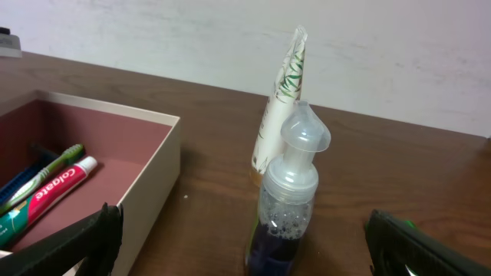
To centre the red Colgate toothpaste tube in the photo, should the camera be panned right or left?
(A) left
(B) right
A
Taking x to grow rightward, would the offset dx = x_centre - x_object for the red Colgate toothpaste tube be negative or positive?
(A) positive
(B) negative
A
